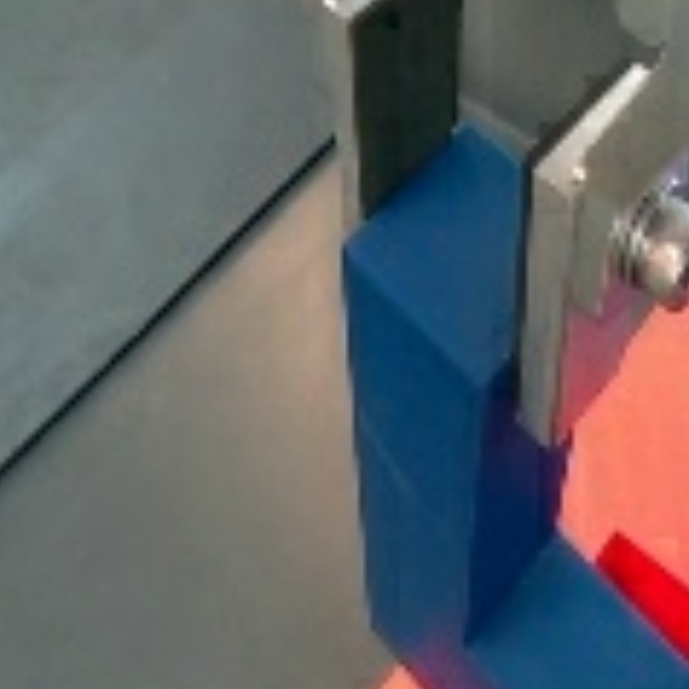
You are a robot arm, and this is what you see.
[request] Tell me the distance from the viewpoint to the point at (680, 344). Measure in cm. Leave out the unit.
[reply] 33.7
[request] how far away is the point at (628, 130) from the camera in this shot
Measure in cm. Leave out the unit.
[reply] 11.2
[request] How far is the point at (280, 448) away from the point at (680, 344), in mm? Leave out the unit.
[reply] 177
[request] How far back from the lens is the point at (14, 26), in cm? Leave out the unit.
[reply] 45.9
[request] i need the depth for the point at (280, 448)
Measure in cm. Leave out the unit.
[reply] 41.2
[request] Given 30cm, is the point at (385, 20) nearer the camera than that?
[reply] Yes.
